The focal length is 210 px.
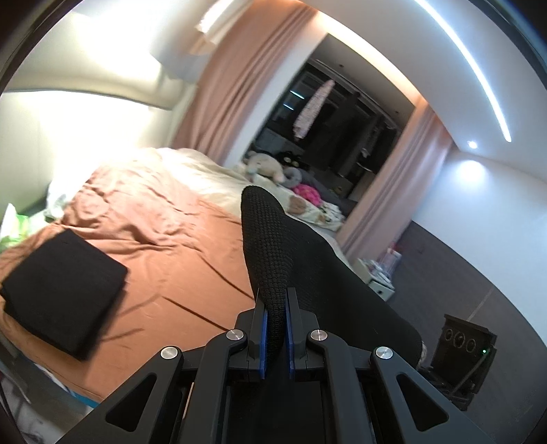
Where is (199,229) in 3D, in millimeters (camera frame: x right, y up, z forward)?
(-319, -28, 878)

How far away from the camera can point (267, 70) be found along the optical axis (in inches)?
56.23

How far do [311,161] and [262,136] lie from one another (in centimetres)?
79.9

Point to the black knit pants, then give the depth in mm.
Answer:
(273, 247), 116 mm

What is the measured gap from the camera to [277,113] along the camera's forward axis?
2470 millimetres

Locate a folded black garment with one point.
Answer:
(62, 292)

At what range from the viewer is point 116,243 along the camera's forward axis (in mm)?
505

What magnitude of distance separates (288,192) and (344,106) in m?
1.12

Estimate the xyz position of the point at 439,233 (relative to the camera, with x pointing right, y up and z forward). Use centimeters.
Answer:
(170.1, -8.4, 168.8)

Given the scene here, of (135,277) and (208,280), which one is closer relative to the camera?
(135,277)

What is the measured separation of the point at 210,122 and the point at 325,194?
52.08 inches

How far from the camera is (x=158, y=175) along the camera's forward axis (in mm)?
842

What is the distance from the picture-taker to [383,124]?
213.5cm

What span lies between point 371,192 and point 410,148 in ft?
2.10

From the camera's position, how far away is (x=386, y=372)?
4.9cm

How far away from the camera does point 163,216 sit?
0.73 metres

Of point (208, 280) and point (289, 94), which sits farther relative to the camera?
point (289, 94)

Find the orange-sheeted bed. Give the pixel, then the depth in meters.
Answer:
(176, 261), 0.657 meters

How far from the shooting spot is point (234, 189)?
1.36 m

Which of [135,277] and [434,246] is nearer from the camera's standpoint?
[135,277]
